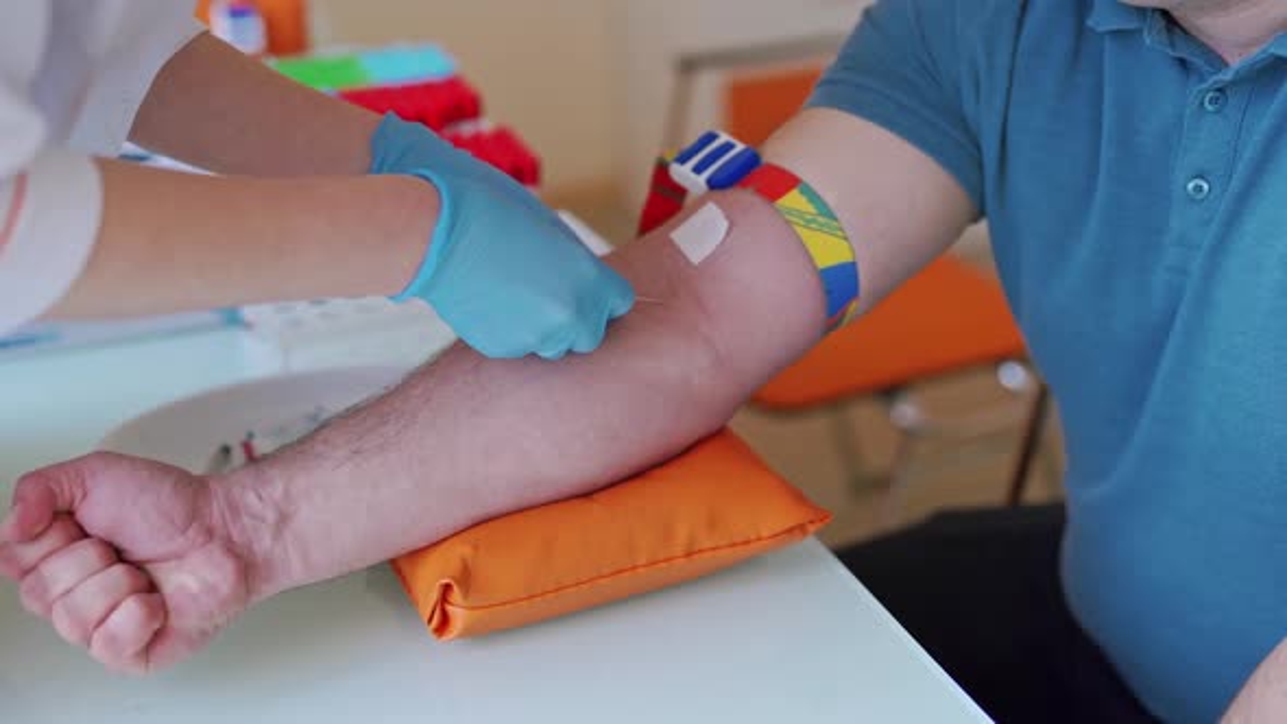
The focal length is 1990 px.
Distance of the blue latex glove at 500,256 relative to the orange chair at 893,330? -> 88.3 cm
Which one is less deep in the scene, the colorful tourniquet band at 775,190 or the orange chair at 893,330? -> the colorful tourniquet band
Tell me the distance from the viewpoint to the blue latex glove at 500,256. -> 95.7 cm
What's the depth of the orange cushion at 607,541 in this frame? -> 95.3 cm
